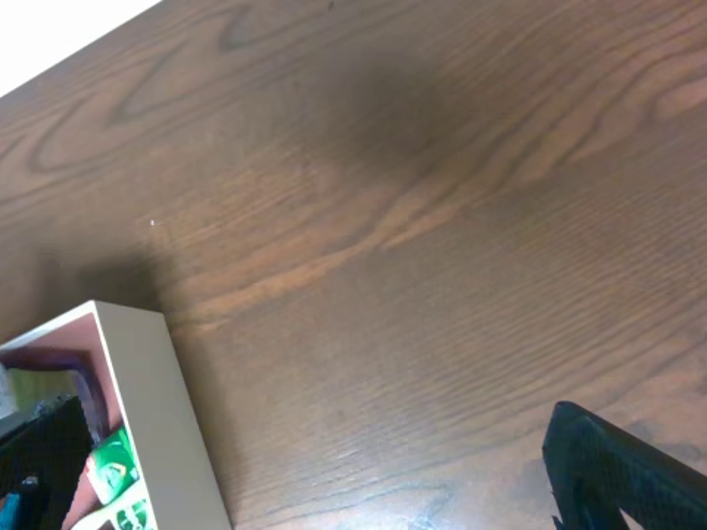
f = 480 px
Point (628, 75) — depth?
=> Roughly 38cm.
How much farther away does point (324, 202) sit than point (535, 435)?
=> Point (324, 202) is 6cm farther back.
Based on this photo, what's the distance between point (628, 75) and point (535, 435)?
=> It's about 28cm.
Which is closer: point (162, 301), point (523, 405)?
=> Point (523, 405), it seems.
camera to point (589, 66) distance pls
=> About 39cm from the camera.
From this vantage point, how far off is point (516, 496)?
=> 34cm, roughly.
